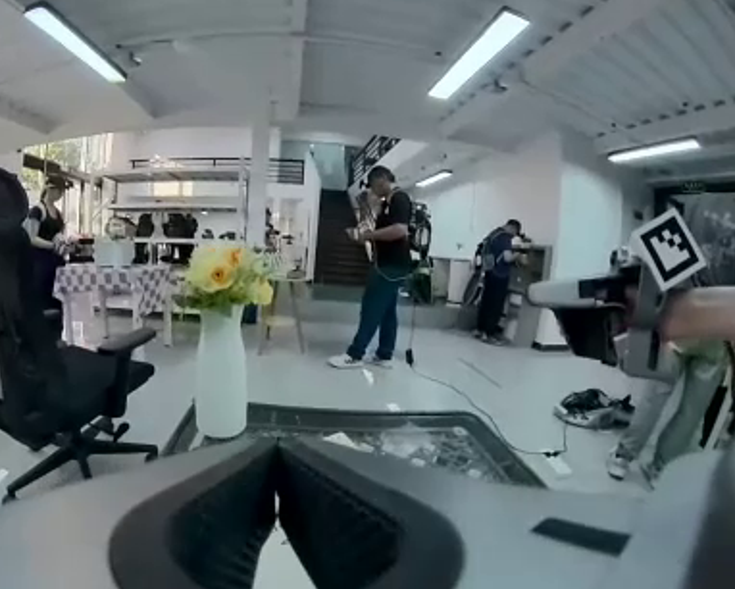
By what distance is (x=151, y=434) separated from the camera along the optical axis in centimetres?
111.6

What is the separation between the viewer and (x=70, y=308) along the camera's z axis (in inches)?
62.05

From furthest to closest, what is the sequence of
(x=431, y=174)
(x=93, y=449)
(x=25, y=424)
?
(x=431, y=174)
(x=93, y=449)
(x=25, y=424)

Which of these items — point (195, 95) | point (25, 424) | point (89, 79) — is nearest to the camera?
point (25, 424)

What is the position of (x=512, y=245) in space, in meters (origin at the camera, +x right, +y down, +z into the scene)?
(2.033, -0.660, 4.062)

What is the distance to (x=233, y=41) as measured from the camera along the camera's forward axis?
185.6 cm

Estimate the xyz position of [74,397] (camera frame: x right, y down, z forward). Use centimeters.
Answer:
(-88.0, 34.0, 56.8)

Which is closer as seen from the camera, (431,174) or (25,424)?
(25,424)

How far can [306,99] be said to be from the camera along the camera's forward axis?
10.475ft

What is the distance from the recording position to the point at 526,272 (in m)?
4.03

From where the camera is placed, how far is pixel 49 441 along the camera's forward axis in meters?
0.47

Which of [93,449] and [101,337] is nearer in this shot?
[93,449]

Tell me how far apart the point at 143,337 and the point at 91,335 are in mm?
2386

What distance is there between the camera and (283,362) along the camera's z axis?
249.3 centimetres

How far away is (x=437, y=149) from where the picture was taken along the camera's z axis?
429.7 centimetres

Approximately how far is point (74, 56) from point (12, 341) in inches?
121.51

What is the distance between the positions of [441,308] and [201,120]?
14.284 feet

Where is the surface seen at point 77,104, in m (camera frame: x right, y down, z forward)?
(-3.449, -2.548, 2.060)

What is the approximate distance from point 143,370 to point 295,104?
3.30 metres

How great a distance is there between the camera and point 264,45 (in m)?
2.03

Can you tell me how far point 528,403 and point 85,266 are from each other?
3.69m

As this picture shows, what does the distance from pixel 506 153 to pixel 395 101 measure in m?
2.00

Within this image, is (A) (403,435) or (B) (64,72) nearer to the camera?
(A) (403,435)
